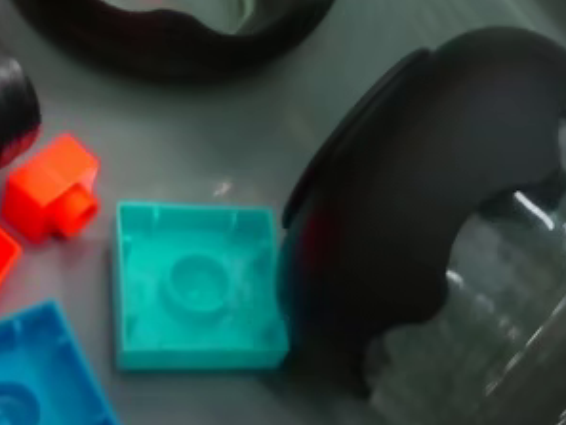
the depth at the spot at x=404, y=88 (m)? 0.194
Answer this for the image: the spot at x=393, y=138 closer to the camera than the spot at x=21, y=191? yes
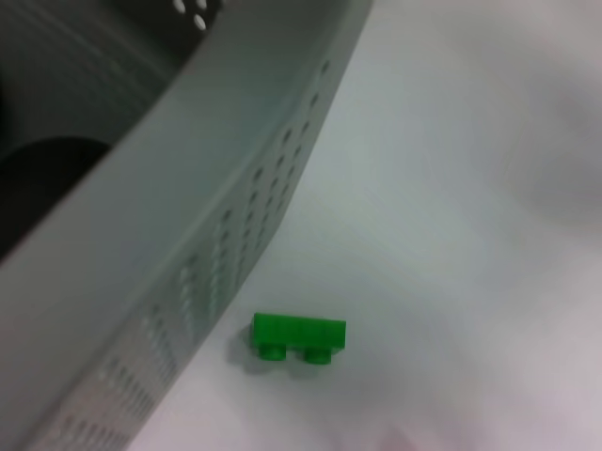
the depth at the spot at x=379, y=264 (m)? 0.221
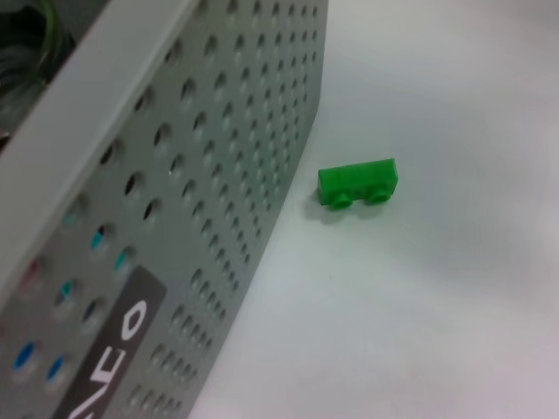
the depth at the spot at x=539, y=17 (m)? 0.267
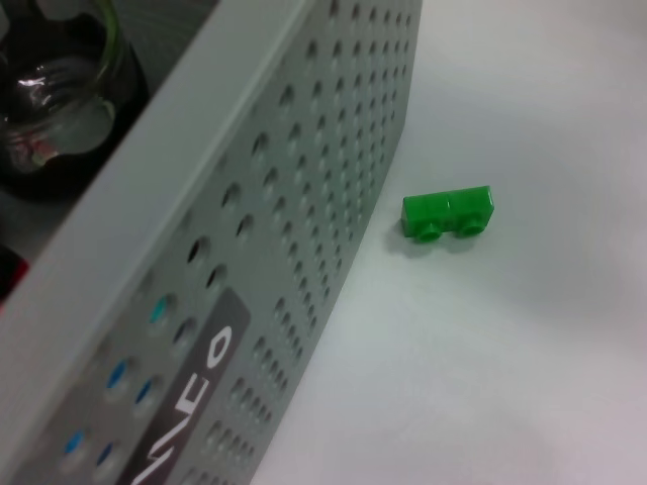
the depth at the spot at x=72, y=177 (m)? 0.233
